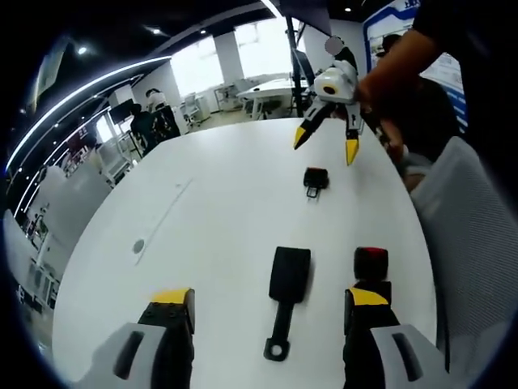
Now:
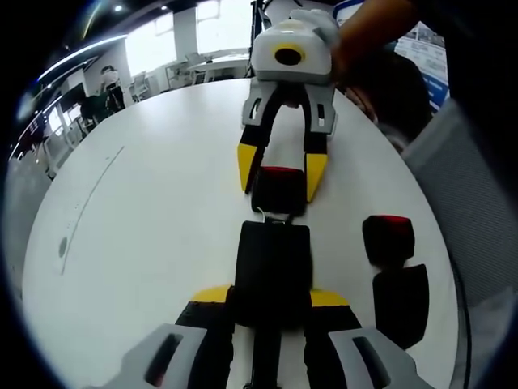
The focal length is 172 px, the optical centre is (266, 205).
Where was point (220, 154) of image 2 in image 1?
[270, 195]
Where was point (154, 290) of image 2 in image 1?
[221, 276]
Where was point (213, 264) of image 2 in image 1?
[261, 263]
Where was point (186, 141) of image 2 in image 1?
[245, 181]
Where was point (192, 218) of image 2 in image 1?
[250, 236]
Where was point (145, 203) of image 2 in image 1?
[217, 224]
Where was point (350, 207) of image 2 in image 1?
[351, 237]
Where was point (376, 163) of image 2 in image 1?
[383, 202]
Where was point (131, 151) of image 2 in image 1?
[200, 181]
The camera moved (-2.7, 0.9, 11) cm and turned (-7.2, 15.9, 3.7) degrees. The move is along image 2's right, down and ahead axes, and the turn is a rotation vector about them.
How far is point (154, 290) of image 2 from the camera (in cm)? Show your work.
Match in image 1: (221, 276)
Lens distortion: too large to triangulate
Depth by eye ≈ 11.7 cm
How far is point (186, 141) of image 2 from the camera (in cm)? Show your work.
Match in image 1: (245, 181)
Lens distortion: too large to triangulate
Depth by eye ≈ 24.6 cm
